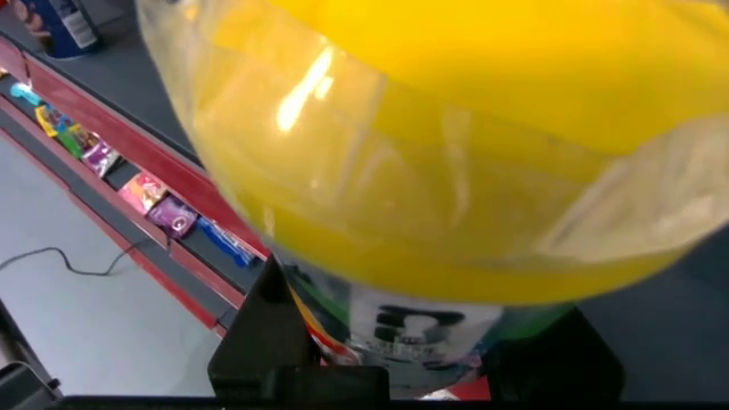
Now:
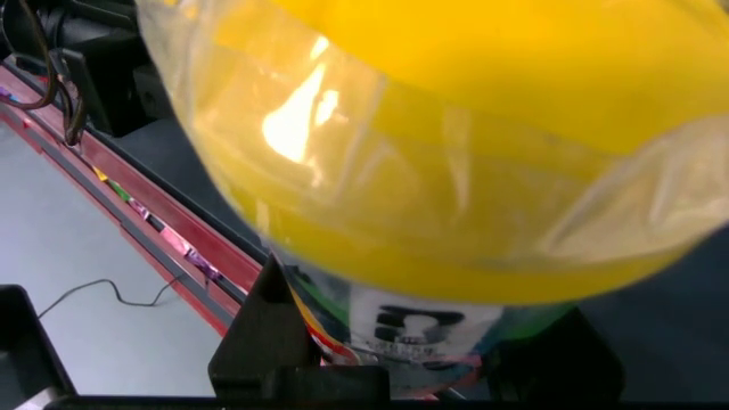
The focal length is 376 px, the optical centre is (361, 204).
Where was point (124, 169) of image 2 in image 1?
[83, 103]
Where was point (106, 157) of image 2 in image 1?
[61, 91]
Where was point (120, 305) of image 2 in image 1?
[70, 275]
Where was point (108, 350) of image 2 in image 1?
[57, 320]
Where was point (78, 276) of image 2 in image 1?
[20, 244]
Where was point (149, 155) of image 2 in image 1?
[112, 88]
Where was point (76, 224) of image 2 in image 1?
[17, 190]
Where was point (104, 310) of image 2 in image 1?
[51, 279]
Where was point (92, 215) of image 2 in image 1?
[36, 180]
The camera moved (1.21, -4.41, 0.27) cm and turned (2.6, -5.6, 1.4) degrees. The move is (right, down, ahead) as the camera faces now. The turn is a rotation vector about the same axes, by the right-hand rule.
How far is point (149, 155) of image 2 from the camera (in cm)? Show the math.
Same point in image 1: (112, 88)
Lens distortion: small
With the camera's turn undone = (112, 88) rotated by (-2.6, 5.6, -1.4) degrees = (162, 118)
Disparity in y = 118 − 155 = -37 px
Pixels from centre = 118 − 204 = -86 px
Depth = (focal length × move down − pixels from centre × move ahead) / disparity = (376 × (-4.41) − (-86) × 0.27) / (-37) = (-1658.16 − (-23.22)) / (-37) = -1634.94 / (-37) = 44.2 cm
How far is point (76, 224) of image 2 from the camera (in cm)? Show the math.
Same point in image 1: (17, 190)
Lens distortion: small
With the camera's turn undone = (17, 190) rotated by (-2.6, 5.6, -1.4) degrees = (79, 215)
Disparity in y = 215 − 224 = -9 px, too small to triangulate
Depth ≈ 160.3 cm
